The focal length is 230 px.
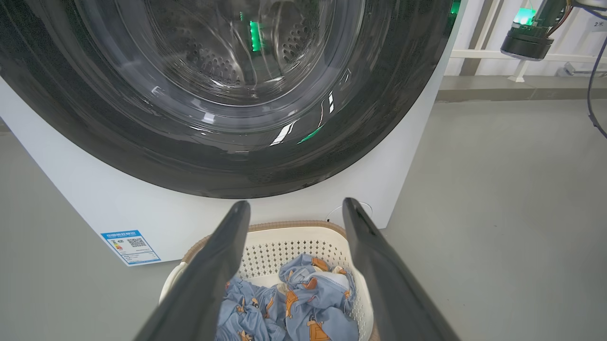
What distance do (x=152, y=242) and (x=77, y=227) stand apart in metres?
0.30

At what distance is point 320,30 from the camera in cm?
28.8

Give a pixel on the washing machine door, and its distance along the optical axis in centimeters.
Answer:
(142, 142), 28.4 centimeters

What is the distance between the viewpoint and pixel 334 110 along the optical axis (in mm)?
307

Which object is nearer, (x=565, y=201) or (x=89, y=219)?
(x=89, y=219)

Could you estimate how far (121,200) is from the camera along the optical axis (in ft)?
1.15

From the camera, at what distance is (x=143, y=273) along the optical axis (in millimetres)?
463

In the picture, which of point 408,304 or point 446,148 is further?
point 446,148

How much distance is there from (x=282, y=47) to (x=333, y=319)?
0.39 metres

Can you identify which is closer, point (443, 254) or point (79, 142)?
point (79, 142)

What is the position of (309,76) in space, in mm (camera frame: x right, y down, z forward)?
(8, -122, 317)

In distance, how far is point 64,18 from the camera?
0.691 ft

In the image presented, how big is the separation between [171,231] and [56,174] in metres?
0.18

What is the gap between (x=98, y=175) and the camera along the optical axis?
1.041 ft

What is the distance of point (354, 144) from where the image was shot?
32.0 centimetres

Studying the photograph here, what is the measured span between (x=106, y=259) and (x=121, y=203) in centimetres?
23.8

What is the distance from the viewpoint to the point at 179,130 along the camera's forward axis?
0.979 feet

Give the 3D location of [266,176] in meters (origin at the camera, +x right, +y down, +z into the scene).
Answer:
(-0.052, 0.015, 0.332)
